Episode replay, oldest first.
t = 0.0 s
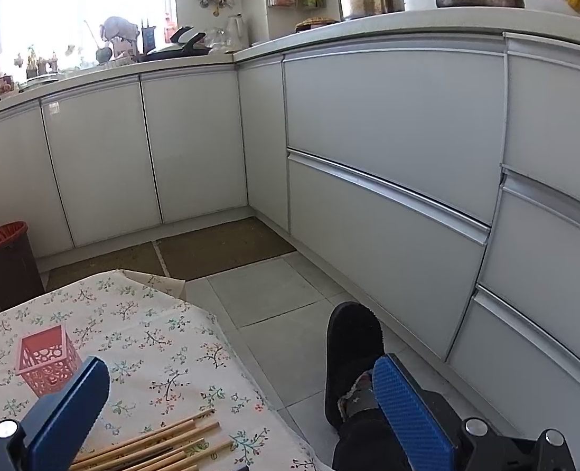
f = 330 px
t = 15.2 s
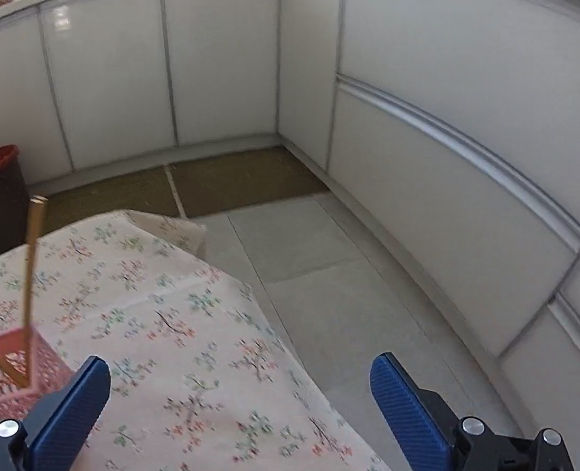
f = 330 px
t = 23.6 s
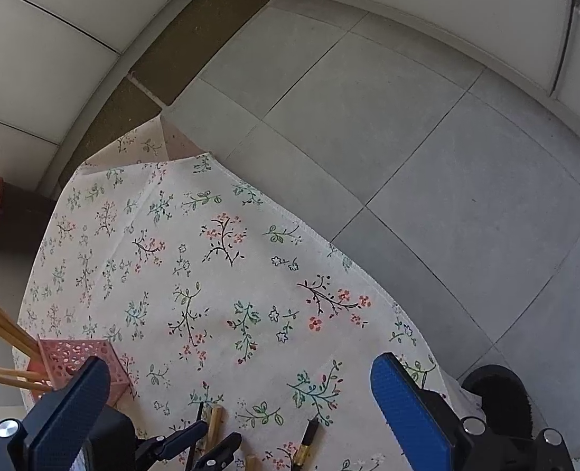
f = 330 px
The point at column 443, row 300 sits 17.4 in from the camera.
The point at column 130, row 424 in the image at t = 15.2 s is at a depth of 9.8 in.
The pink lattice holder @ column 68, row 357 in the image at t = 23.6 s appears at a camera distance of 10.6 in.
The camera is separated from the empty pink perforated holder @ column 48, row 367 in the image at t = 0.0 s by 11.2 in.
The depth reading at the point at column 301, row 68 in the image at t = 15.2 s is 38.8 in.
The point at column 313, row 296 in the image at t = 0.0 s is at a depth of 40.3 in.
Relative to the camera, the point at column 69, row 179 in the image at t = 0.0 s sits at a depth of 41.6 in.
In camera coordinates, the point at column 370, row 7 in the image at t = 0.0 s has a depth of 32.9 in.
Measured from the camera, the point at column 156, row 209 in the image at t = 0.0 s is 51.4 in away.
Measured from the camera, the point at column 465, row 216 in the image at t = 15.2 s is 22.6 in away.
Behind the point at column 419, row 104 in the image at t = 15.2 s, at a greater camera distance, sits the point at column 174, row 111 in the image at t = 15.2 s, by 17.8 in.
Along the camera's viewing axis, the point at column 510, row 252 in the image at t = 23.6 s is 16.2 in out.
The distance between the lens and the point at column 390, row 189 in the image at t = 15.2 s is 30.6 in.
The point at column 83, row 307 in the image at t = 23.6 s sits 15.2 in from the camera.
